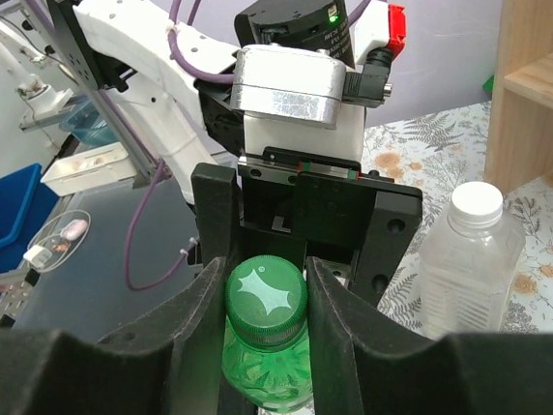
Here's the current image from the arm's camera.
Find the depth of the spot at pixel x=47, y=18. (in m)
0.64
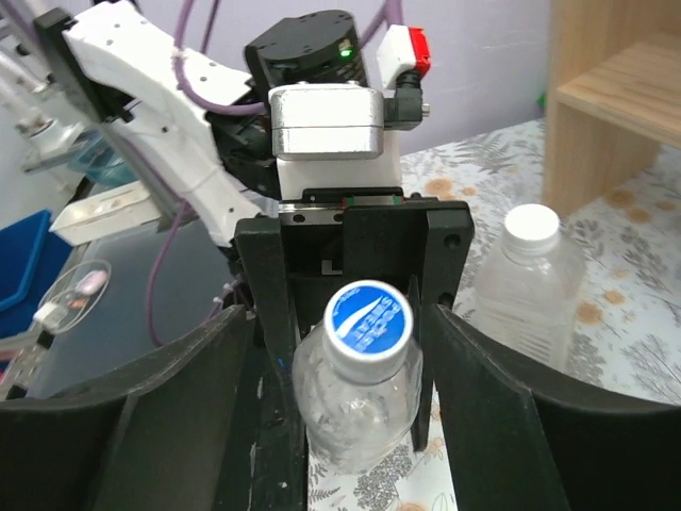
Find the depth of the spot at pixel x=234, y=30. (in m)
0.67
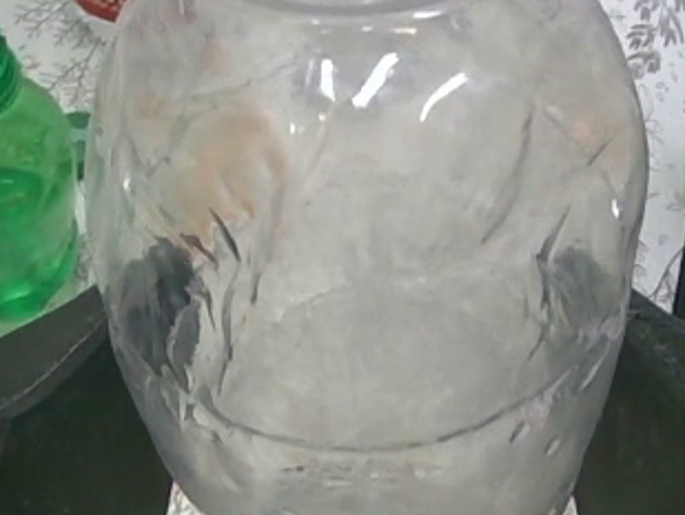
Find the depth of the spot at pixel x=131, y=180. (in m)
0.08
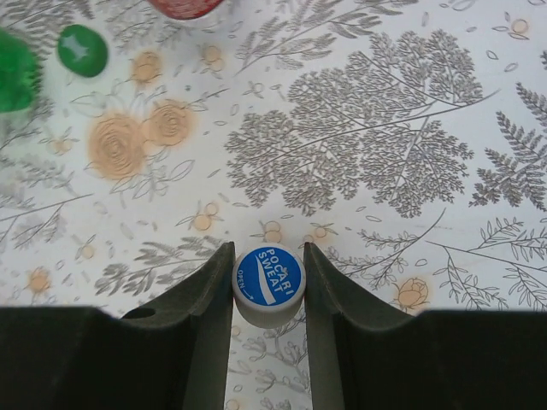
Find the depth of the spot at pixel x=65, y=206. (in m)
0.24
